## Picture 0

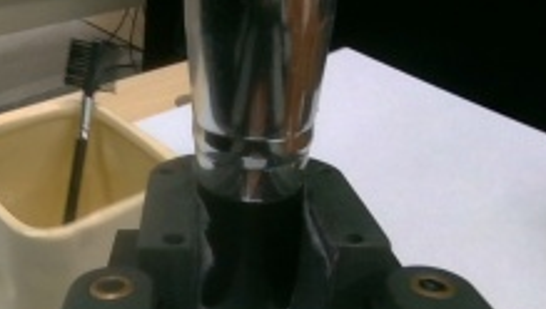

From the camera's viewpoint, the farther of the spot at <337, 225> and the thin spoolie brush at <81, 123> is the thin spoolie brush at <81, 123>.
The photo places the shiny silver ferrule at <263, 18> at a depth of 2.6 in.
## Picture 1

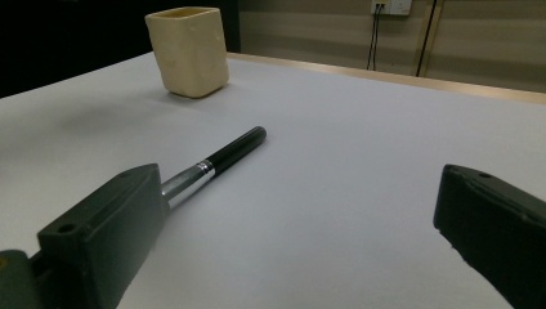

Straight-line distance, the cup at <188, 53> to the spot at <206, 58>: 1.1 in.
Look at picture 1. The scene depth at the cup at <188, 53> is 14.2 in.
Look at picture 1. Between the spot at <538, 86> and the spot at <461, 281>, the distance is 58.2 in.
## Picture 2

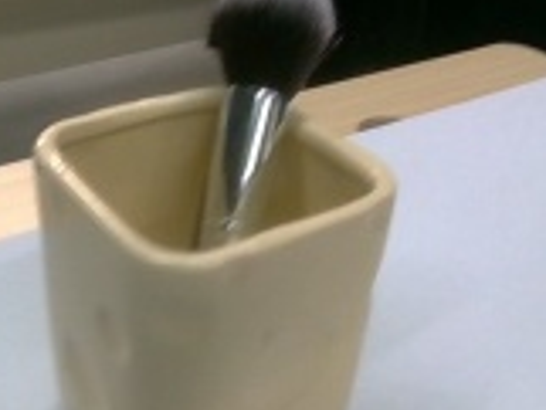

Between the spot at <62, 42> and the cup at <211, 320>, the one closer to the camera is the cup at <211, 320>.
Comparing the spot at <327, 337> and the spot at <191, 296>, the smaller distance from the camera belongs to the spot at <191, 296>.
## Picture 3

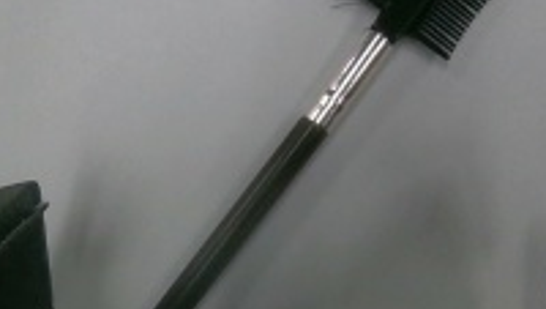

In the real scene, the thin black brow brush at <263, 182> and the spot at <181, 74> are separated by 1.0 in, point to point.
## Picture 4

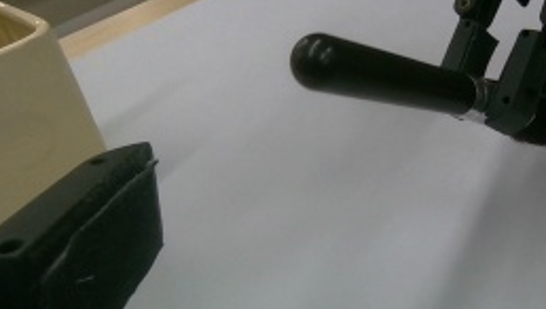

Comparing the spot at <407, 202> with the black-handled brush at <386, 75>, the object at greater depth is the spot at <407, 202>.
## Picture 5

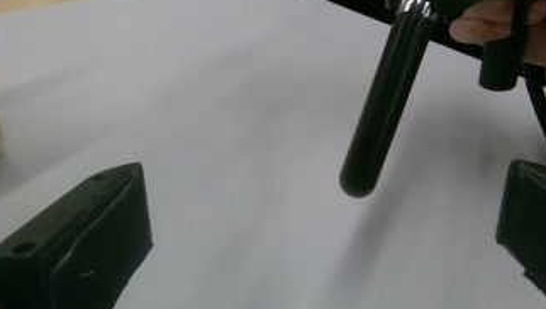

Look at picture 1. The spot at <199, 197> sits 9.2 in from the camera.
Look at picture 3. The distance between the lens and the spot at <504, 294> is 4.5 in.
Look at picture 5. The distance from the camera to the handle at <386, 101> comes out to 5.9 in.
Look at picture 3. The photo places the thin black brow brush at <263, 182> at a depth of 4.3 in.
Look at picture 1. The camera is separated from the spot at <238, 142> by 10.8 in.
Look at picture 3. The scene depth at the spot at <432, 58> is 4.5 in.
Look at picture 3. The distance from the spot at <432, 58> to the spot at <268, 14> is 1.3 in.
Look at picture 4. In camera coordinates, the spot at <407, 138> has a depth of 12.1 in.
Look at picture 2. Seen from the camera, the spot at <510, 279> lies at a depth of 14.0 in.
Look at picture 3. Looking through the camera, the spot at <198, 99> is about 4.4 in away.
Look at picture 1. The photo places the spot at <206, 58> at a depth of 15.0 in.
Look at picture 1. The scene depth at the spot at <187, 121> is 13.7 in.
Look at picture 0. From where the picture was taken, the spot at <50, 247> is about 7.0 in away.
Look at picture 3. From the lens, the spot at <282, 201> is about 4.4 in away.
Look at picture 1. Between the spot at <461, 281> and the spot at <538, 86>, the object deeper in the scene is the spot at <538, 86>.
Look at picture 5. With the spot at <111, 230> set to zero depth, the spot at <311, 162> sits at 7.7 in.
